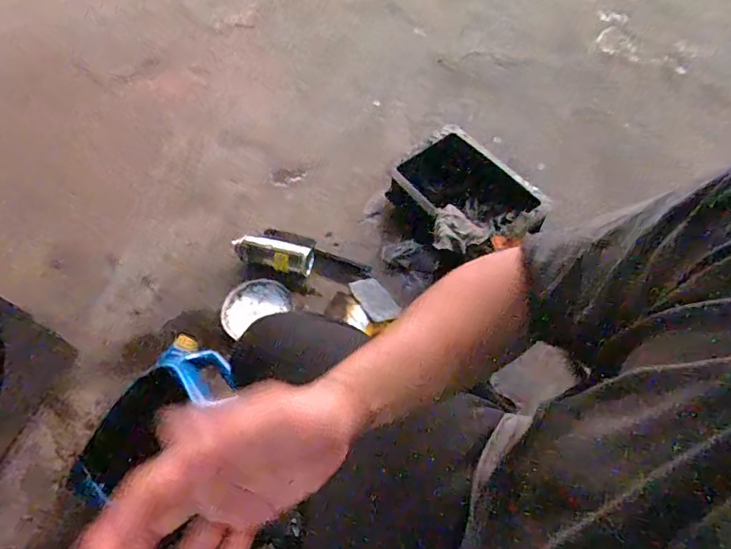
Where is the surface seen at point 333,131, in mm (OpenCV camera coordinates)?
(-107, -472, 1564)

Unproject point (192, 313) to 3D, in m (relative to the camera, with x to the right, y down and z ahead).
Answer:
(-0.378, 0.085, 1.028)

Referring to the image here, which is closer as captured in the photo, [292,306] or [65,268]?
[292,306]

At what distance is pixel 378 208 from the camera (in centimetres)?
118.2

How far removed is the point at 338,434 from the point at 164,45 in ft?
5.271

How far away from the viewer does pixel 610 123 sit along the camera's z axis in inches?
48.77

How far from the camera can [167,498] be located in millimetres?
263

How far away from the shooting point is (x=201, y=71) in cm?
158.7

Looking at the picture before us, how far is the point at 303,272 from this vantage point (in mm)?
1032

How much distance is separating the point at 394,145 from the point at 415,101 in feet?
0.598

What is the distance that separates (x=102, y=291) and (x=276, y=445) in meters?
0.974

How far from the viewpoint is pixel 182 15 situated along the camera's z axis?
5.003 ft

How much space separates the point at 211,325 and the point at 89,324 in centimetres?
27.4

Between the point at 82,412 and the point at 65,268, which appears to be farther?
the point at 65,268

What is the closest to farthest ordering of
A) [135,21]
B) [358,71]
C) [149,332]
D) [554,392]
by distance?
1. [554,392]
2. [149,332]
3. [358,71]
4. [135,21]

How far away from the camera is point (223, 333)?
1012mm

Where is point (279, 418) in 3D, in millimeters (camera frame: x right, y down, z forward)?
(-52, 87, 284)

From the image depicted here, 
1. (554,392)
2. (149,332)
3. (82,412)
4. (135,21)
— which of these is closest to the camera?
(554,392)

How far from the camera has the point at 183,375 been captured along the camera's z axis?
84.1 cm

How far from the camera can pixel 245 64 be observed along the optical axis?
1.546 meters

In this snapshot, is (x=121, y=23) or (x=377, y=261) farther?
(x=121, y=23)

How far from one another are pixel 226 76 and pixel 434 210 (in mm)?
978

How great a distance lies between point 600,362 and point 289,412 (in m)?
0.211
